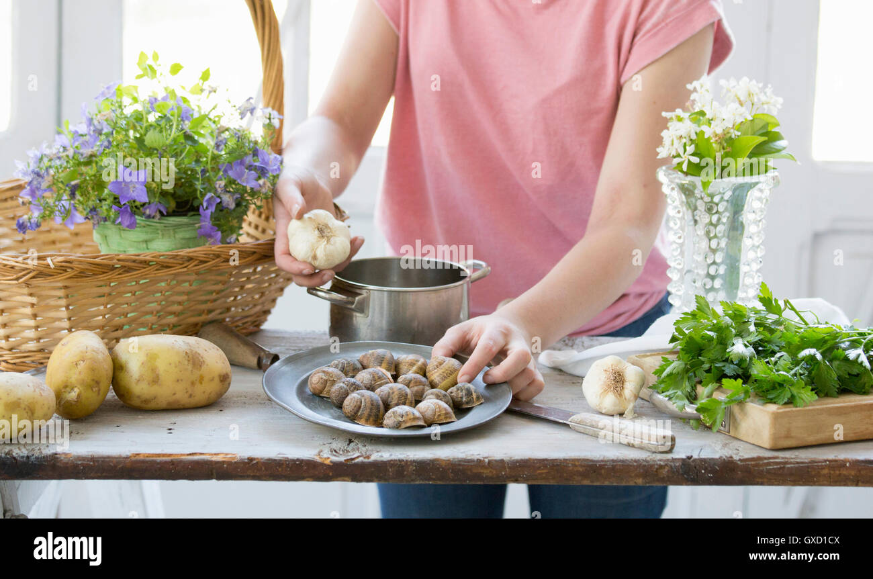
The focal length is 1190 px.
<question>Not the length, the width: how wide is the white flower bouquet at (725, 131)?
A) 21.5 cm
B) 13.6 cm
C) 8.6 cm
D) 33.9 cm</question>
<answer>B</answer>
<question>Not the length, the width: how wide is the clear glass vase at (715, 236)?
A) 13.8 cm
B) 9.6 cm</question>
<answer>A</answer>
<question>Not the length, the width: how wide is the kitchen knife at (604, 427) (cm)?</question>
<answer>2.5 cm</answer>
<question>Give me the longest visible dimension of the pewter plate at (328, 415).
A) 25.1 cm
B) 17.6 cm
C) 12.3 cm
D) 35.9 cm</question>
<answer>A</answer>
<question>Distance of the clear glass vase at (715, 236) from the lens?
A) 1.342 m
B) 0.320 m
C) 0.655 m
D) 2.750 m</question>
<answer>A</answer>
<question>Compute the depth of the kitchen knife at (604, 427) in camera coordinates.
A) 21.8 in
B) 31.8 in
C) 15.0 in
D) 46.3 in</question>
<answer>D</answer>
